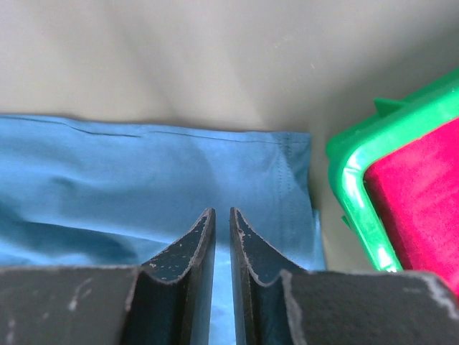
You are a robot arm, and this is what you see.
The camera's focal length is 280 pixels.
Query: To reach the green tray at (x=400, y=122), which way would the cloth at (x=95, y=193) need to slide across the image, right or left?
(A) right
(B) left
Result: (A)
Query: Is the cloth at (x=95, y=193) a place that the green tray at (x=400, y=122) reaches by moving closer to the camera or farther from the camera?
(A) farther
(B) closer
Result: (A)
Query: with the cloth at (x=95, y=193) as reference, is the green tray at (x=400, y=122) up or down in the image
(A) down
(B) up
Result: (B)
